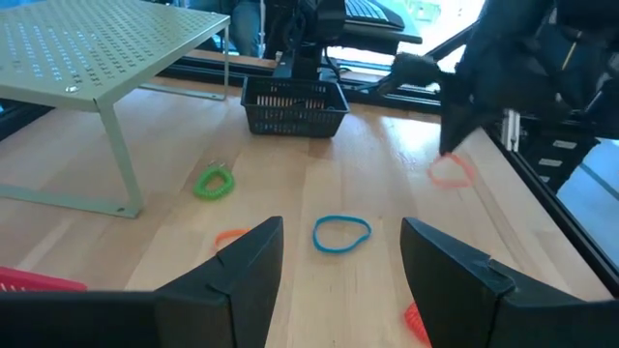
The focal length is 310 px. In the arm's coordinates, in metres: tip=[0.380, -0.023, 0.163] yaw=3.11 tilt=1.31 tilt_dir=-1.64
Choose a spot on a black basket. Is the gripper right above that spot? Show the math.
Black basket: pixel (278, 111)
Where the gripper would land: below the image
Offset right in the image: about -0.045 m
Offset up in the image: about 0.339 m
Image right, in the arm's axes = (cos(yaw), sin(yaw)) = (cos(3.11), sin(3.11)) = (-1.000, 0.032)
Image up, in the arm's axes = (-sin(yaw), cos(yaw)) = (-0.032, -1.000)
Move = offset right * image right + offset up * image up = -0.045 * (-1.000, 0.032) + 0.339 * (-0.032, -1.000) = (0.034, -0.340) m
New position = tip + move = (0.380, -0.023) + (0.034, -0.340) = (0.414, -0.363) m
Length of the move = sqrt(0.034^2 + (-0.340)^2) = 0.342 m
Lined up (within 0.02 m)? 0.342 >= 0.02, so no
